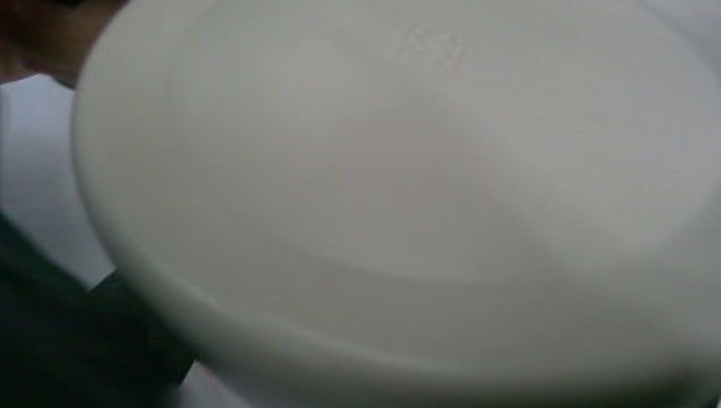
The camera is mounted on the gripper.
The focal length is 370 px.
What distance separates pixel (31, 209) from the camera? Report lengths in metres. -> 0.228
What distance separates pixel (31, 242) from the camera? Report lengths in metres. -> 0.214
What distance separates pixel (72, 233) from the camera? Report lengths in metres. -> 0.217
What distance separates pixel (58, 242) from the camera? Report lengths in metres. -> 0.213
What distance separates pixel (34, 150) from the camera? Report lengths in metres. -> 0.259
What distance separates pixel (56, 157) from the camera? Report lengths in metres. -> 0.256
